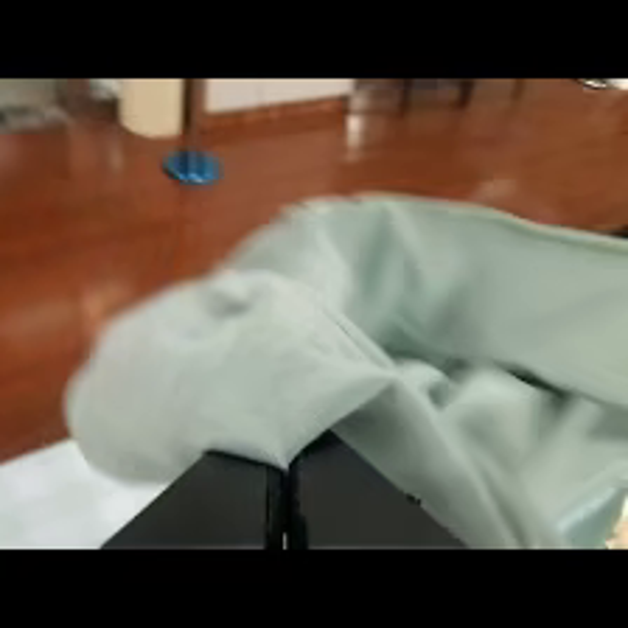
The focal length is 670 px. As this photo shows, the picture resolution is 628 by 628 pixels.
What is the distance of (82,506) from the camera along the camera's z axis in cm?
75.5

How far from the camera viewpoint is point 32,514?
73.9 centimetres

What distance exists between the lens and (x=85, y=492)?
76.9 cm

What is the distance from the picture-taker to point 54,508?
74.8 cm
